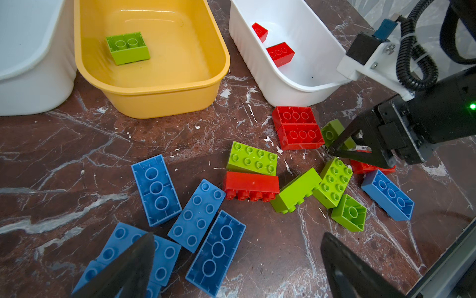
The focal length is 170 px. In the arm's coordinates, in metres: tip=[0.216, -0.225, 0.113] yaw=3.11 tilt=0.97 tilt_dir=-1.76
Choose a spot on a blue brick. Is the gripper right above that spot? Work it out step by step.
Blue brick: pixel (210, 265)
Spot straight below the gripper: (215, 244)
Offset right in the picture ≈ -0.003 m
Offset up in the picture ≈ -0.016 m
Picture right, in the arm's axes = (cos(yaw), sin(yaw)) = (cos(3.11), sin(3.11)) = (-1.000, 0.032)
Picture up, in the arm's axes = (-sin(yaw), cos(yaw)) = (-0.032, -1.000)
Move = offset right × picture right + offset up × picture up = -0.003 × (-1.000, 0.032) + (-0.016) × (-0.032, -1.000) = (0.004, 0.016) m
New position = tip + move = (0.216, -0.225) + (0.004, 0.016) = (0.220, -0.209) m
Length of the move = √(0.004² + 0.016²) = 0.016 m
Lined up (within 0.02 m)? 0.016 < 0.02, so yes
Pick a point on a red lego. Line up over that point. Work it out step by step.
Red lego: pixel (256, 186)
Spot straight below the gripper: (215, 244)
Offset right in the picture ≈ 0.042 m
Offset up in the picture ≈ 0.054 m
Picture right, in the arm's axes = (cos(yaw), sin(yaw)) = (cos(3.11), sin(3.11)) = (-1.000, 0.032)
Picture up, in the arm's axes = (-sin(yaw), cos(yaw)) = (-0.032, -1.000)
Move = offset right × picture right + offset up × picture up = 0.042 × (-1.000, 0.032) + 0.054 × (-0.032, -1.000) = (-0.044, -0.053) m
New position = tip + move = (0.216, -0.225) + (-0.044, -0.053) = (0.172, -0.278) m
Length of the move = √((-0.044)² + (-0.053)²) = 0.069 m
Lined up already (within 0.02 m)? 0.069 ≥ 0.02, so no
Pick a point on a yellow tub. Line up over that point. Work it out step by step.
Yellow tub: pixel (164, 92)
Spot straight below the gripper: (215, 244)
Offset right in the picture ≈ -0.069 m
Offset up in the picture ≈ 0.138 m
Picture right, in the arm's axes = (cos(yaw), sin(yaw)) = (cos(3.11), sin(3.11)) = (-1.000, 0.032)
Picture up, in the arm's axes = (-sin(yaw), cos(yaw)) = (-0.032, -1.000)
Move = offset right × picture right + offset up × picture up = -0.069 × (-1.000, 0.032) + 0.138 × (-0.032, -1.000) = (0.065, -0.140) m
New position = tip + move = (0.216, -0.225) + (0.065, -0.140) = (0.281, -0.365) m
Length of the move = √(0.065² + (-0.140)²) = 0.154 m
Lined up already (within 0.02 m)? 0.154 ≥ 0.02, so no
